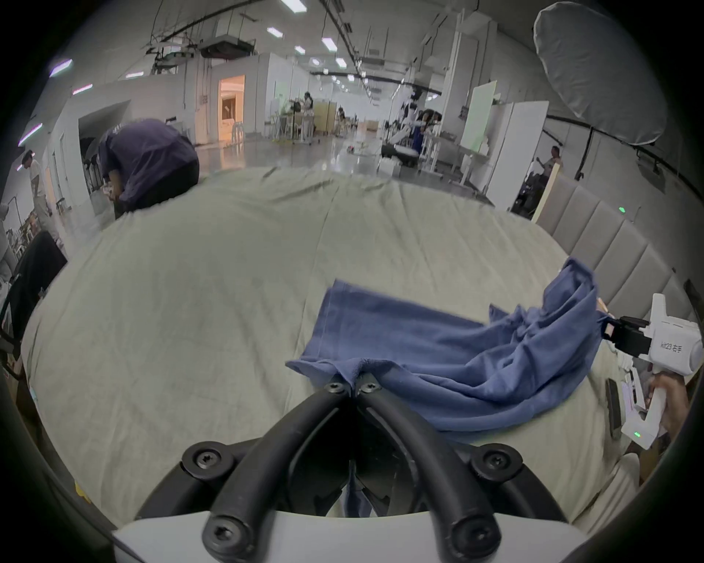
1. What's the depth to the spot at pixel [521, 326]? Answer in a sentence.
The spot at pixel [521, 326] has a depth from the camera of 0.257 m.
2. Can you tell how far the spot at pixel [178, 291] is from the camera? Answer in a sentence.
The camera is separated from the spot at pixel [178, 291] by 0.260 m.
3. Figure out whether the spot at pixel [472, 270] or the spot at pixel [388, 151] is nearer the camera. Answer in a sentence.
Of the spot at pixel [388, 151] and the spot at pixel [472, 270], the lower depth value goes to the spot at pixel [472, 270].
4. How far does the camera sit from the spot at pixel [481, 284]? Answer in a sentence.
The distance between the lens and the spot at pixel [481, 284] is 0.373 m.
5. please estimate depth for the spot at pixel [248, 329]
Answer in a sentence.
Judging by eye, the spot at pixel [248, 329] is 0.240 m from the camera.
6. Quick one: depth of the spot at pixel [369, 423]? Answer in a sentence.
The z-distance from the camera to the spot at pixel [369, 423] is 0.074 m.
